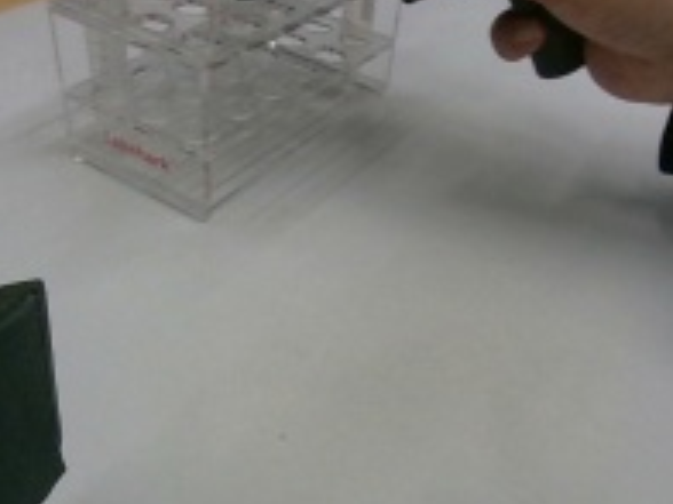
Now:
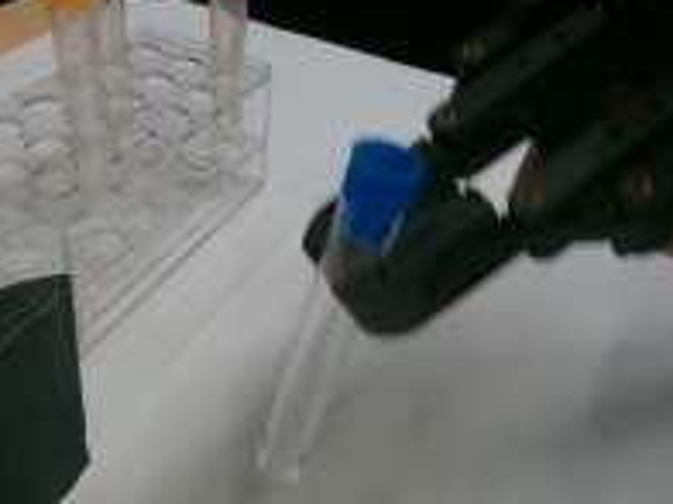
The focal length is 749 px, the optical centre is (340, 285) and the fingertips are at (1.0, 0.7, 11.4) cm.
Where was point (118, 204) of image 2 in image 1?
[252, 73]
